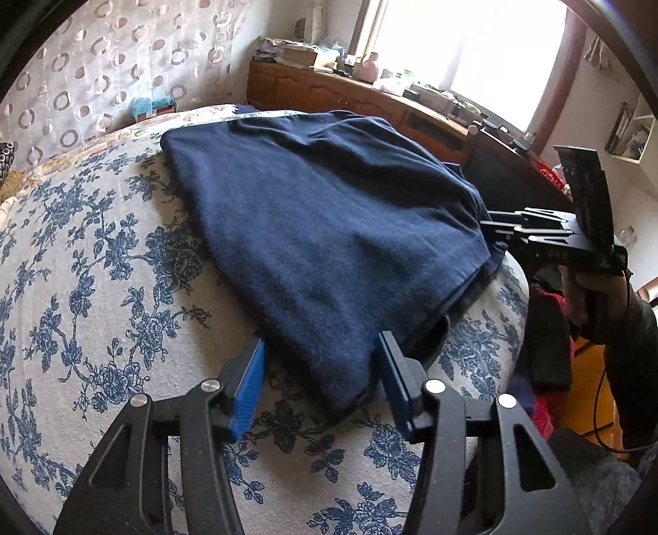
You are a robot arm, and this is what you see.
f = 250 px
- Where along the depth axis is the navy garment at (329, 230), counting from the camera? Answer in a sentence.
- The distance from the camera to the navy garment at (329, 230) is 161mm.
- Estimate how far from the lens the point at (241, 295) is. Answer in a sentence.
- In camera coordinates, the point at (241, 295) has a depth of 129mm.
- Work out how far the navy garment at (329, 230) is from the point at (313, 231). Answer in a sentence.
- The vector from the navy garment at (329, 230) to the point at (313, 231) has a length of 10mm.
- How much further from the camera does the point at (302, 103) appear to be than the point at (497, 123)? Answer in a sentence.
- Subtracting the depth of the point at (497, 123) from that of the point at (302, 103) gives 461mm.
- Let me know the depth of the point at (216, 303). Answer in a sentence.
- Measured from the camera, the point at (216, 303) is 135mm away.
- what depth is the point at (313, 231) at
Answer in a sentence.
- Along the camera's viewing axis, the point at (313, 231) is 159mm out.
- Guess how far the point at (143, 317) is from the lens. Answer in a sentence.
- From the look of it, the point at (143, 317) is 116mm from the camera.
